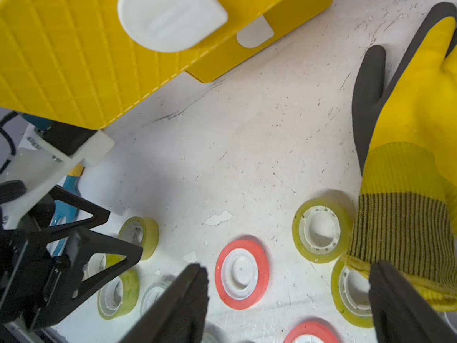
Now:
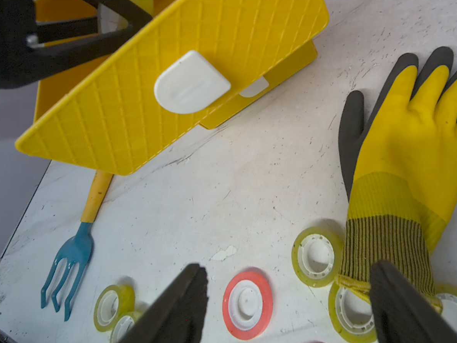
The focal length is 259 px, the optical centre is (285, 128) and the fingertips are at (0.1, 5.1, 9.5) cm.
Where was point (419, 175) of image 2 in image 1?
[448, 148]
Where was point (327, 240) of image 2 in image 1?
[332, 213]
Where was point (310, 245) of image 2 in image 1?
[313, 217]
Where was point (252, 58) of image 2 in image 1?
out of view
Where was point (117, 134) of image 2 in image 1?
[76, 75]
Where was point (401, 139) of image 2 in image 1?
[430, 104]
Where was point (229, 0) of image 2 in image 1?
out of view
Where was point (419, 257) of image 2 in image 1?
[444, 242]
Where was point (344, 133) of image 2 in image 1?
[360, 95]
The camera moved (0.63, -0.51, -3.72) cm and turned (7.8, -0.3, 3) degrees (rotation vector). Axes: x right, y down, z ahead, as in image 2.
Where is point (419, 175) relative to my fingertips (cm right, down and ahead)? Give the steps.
Match in image 1: (448, 148)
Lens distortion: small
With the camera's turn undone = (448, 148) rotated by (-7.8, 0.3, -3) degrees = (455, 175)
Parallax in x = 455 - 419 = 36 px
Pixels from centre = 455 - 285 = 170 px
Depth = (focal length * move right - pixels from centre * move ahead) / parallax = (259 * 0.63 - 170 * (-3.72)) / 36 = (163.17 - (-632.4)) / 36 = 795.57 / 36 = 22.1 cm
Right of the camera ~ 11.5 cm
Down from the camera ~ 3.8 cm
Offset = (right, down, depth) - fingertips = (11.5, 3.8, 22.1) - (0.1, 5.1, 9.5) = (11.4, -1.3, 12.6) cm
If I closed now, would that point be between the fingertips? no
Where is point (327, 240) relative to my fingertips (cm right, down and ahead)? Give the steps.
Match in image 1: (332, 213)
Lens distortion: small
With the camera's turn undone = (332, 213) rotated by (-7.8, 0.3, -3) degrees = (342, 251)
Parallax in x = 342 - 327 = 15 px
Pixels from centre = 342 - 285 = 57 px
Depth = (focal length * move right - pixels from centre * move ahead) / parallax = (259 * 0.63 - 57 * (-3.72)) / 15 = (163.17 - (-212.04)) / 15 = 375.21 / 15 = 25.0 cm
Right of the camera ~ 4.0 cm
Down from the camera ~ 10.2 cm
Offset = (right, down, depth) - fingertips = (4.0, 10.2, 25.0) - (0.1, 5.1, 9.5) = (3.9, 5.1, 15.5) cm
If I closed now, would that point be between the fingertips? no
